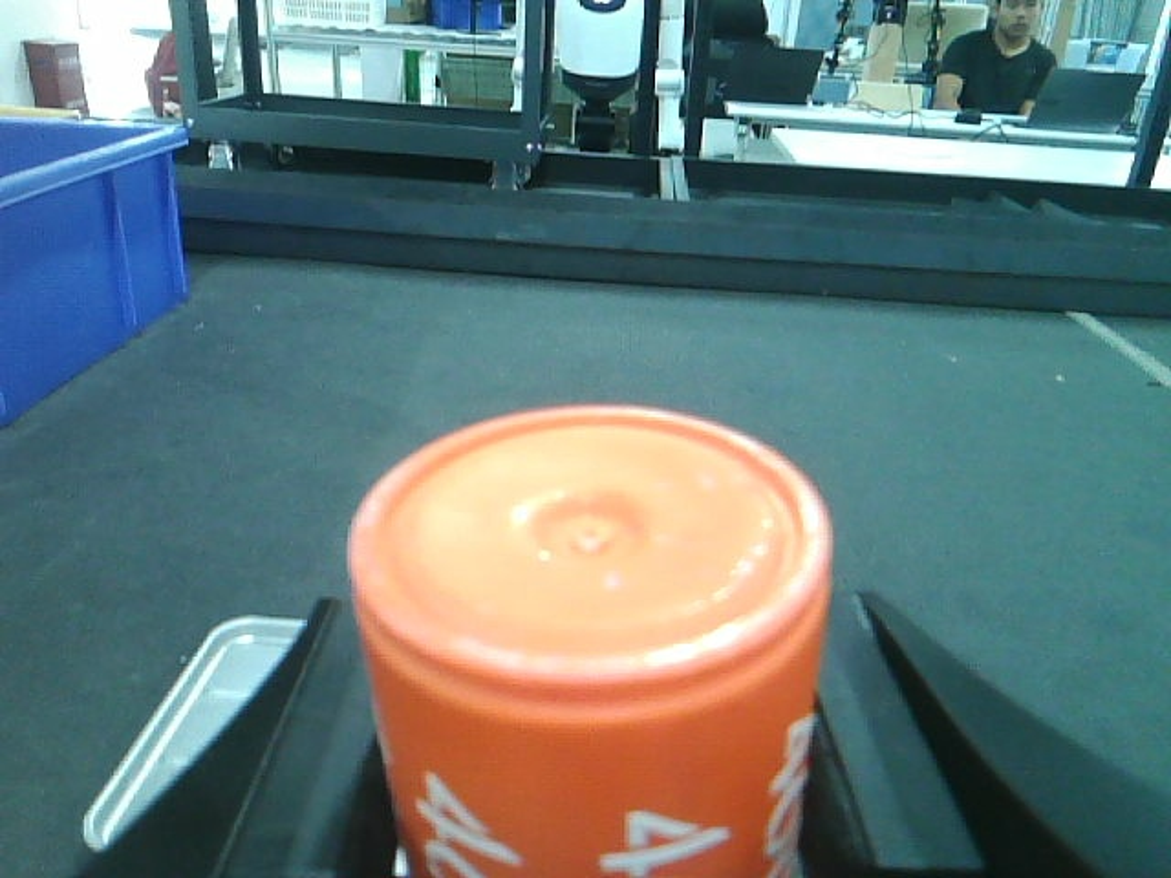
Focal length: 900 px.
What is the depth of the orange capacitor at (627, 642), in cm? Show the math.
Physical size ~ 3.9 cm
Opposite edges: (361, 642), (822, 642)
Size in the image = 822 - 361 = 461 px
Distance from the camera = focal length * physical size / size in the image = 900 * 3.9 / 461 = 7.6 cm
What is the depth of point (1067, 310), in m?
1.04
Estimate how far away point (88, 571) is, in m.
0.52
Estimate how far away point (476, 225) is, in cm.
104.3
